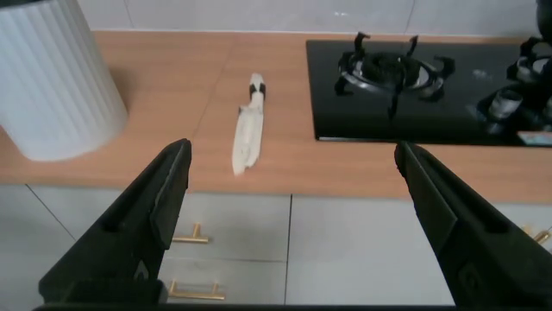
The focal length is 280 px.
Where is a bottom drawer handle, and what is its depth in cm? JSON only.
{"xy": [192, 295], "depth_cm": 65.7}
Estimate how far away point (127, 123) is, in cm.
47.5
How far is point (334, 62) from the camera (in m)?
0.651
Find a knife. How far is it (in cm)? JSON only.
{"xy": [246, 151], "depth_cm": 42.1}
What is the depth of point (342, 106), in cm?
52.1
